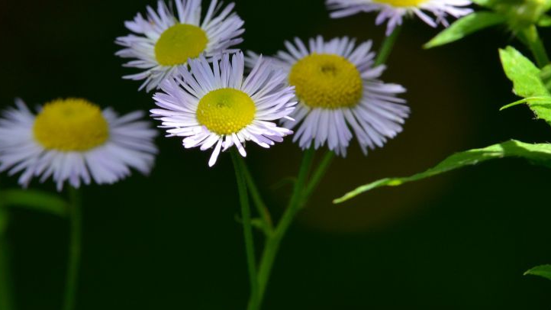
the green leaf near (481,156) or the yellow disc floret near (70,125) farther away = The yellow disc floret
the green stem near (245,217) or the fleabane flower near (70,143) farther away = The fleabane flower
